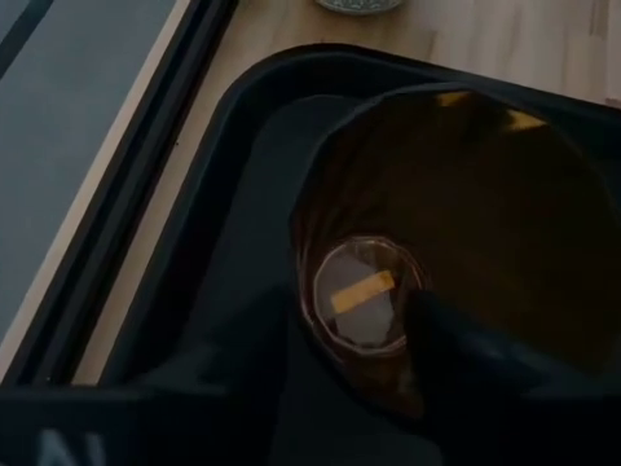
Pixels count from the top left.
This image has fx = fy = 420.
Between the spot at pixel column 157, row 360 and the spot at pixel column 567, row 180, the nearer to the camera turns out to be the spot at pixel column 567, row 180.
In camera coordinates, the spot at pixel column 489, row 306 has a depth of 118 mm.
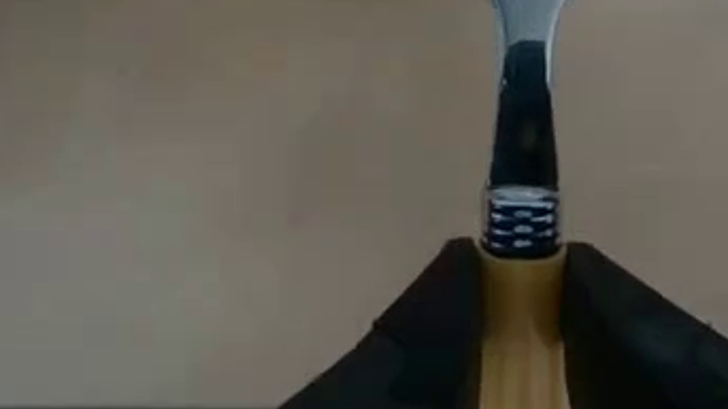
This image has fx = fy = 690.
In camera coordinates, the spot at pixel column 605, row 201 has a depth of 147 mm.
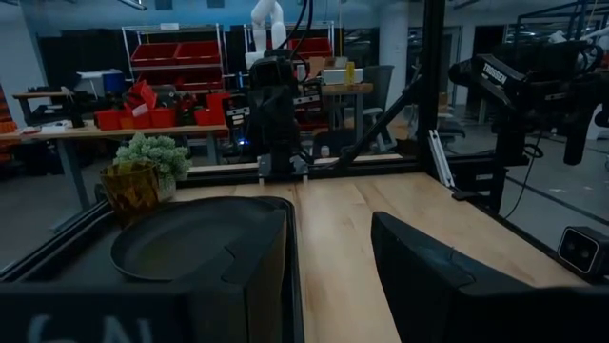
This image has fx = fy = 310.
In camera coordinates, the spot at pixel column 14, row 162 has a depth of 3510 mm.
